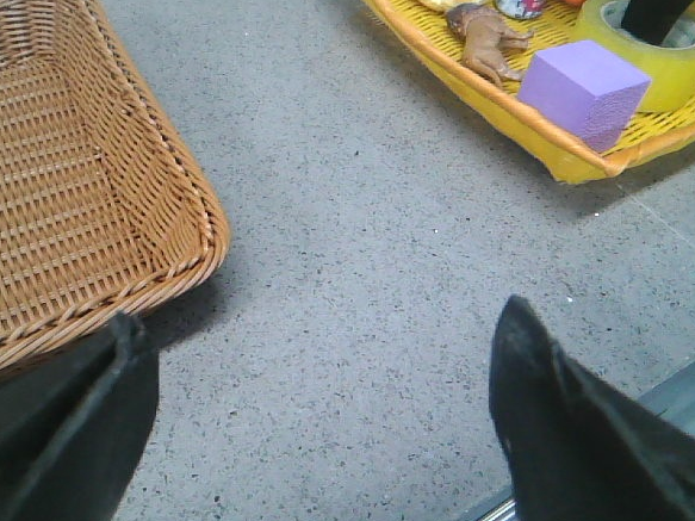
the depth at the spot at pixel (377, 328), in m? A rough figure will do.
Approximately 0.34 metres.
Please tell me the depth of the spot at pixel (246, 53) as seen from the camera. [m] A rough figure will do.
Approximately 0.52 metres.
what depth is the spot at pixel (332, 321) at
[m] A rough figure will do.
Approximately 0.34 metres.
